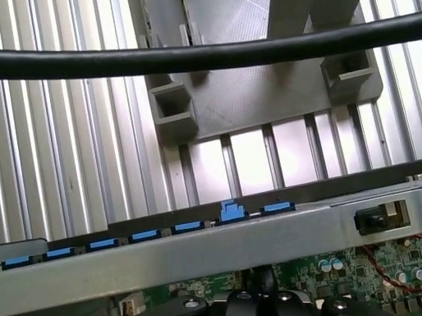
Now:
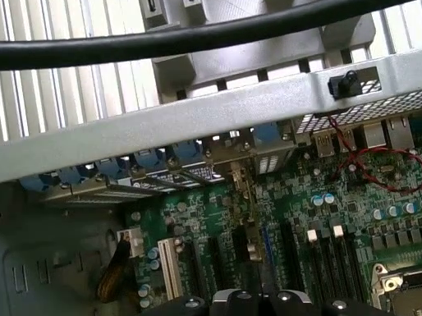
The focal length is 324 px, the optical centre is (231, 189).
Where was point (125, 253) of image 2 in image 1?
out of view
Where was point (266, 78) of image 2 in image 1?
[271, 133]
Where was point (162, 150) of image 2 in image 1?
hidden
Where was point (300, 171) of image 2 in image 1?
hidden
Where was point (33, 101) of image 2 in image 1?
[29, 153]
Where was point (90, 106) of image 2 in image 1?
[89, 159]
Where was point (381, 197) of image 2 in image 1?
[390, 261]
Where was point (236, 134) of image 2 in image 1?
hidden
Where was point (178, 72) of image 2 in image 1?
[181, 130]
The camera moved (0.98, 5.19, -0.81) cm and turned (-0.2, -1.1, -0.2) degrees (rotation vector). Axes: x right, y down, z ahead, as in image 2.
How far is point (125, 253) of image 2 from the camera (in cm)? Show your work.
Match in image 1: out of view, so can't triangulate
Depth ≈ 22.8 cm
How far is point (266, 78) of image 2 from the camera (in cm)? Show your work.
Match in image 1: (271, 133)
Lens distortion: small
Corrected for the turn = (271, 133) rotated by (0.2, 1.1, 0.2) degrees = (278, 132)
Shift in y = 132 - 78 = 54 px
Pixels from centre = 132 - 189 = -57 px
Depth = (focal length · move down - pixels from centre · move ahead) / shift = (324 · 5.19 - (-57) · (-0.81)) / 54 = (1681.56 - 46.17) / 54 = 1635.39 / 54 = 30.3 cm
